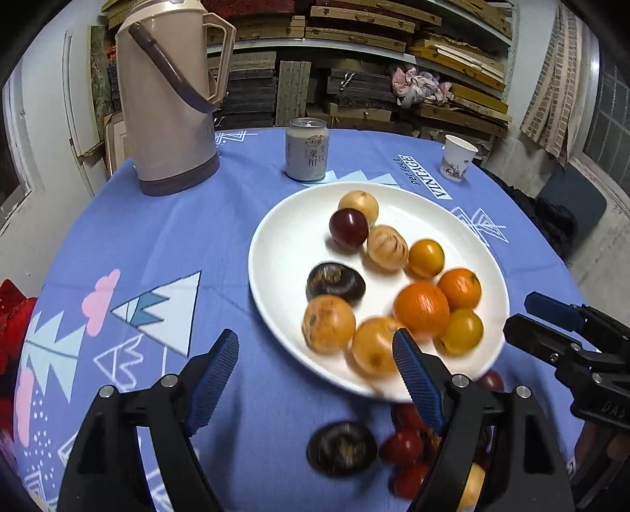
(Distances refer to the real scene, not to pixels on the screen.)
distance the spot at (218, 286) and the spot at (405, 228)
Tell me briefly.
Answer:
They're about 22.5 centimetres apart.
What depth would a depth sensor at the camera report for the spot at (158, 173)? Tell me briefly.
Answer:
Approximately 30.0 centimetres.
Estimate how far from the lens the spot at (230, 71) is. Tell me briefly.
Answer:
I'd say 88.0 centimetres.
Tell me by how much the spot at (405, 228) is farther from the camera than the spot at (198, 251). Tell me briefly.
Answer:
Looks like 3.8 centimetres.
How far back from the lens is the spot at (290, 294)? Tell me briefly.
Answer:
Close to 20.7 centimetres.
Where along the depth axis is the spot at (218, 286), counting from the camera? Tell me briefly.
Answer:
Its depth is about 21.7 centimetres.
